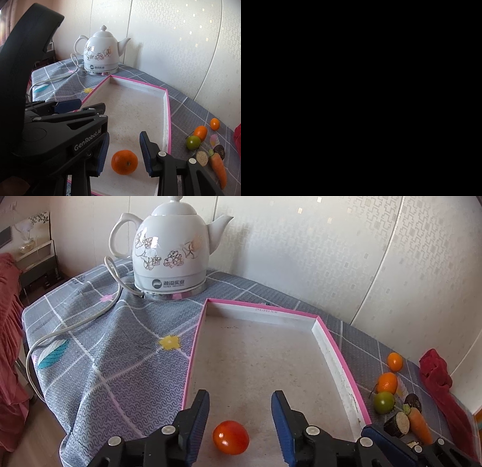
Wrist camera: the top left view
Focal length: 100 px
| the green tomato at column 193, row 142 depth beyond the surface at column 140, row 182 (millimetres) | 36 |
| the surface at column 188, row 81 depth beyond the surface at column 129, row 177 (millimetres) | 201 |
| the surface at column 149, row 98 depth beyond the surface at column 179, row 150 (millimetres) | 128 |
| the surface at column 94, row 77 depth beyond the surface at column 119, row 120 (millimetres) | 151 |
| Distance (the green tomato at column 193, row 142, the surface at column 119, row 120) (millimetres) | 166 |
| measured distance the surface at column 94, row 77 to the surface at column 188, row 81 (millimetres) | 351 |
